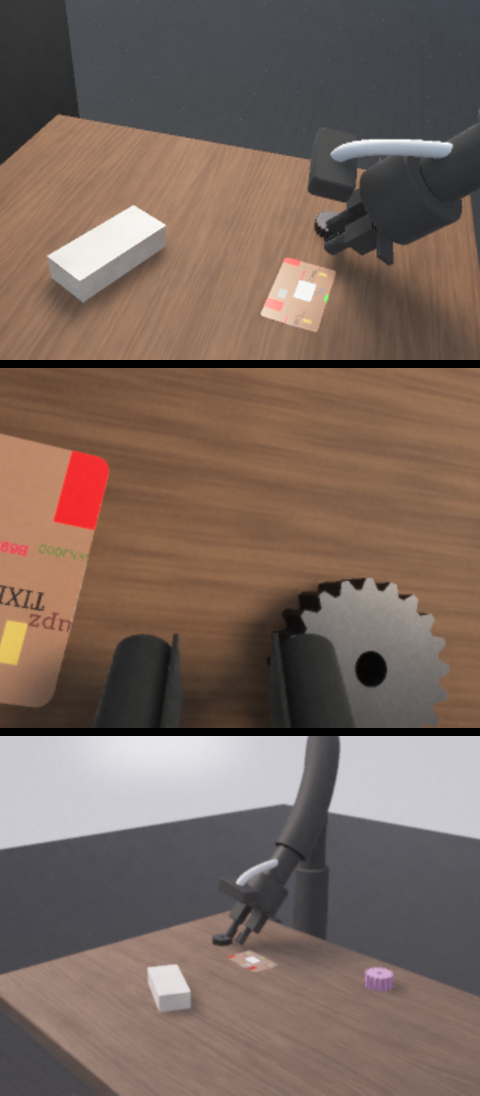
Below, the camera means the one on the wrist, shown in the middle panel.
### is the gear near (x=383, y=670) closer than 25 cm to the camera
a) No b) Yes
b

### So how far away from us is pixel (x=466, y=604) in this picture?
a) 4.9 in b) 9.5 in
a

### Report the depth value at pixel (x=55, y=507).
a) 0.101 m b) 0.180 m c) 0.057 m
a

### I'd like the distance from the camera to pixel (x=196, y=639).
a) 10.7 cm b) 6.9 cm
a

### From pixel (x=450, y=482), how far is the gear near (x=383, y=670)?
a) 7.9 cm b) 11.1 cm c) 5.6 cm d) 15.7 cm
c

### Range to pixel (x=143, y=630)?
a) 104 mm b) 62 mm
a

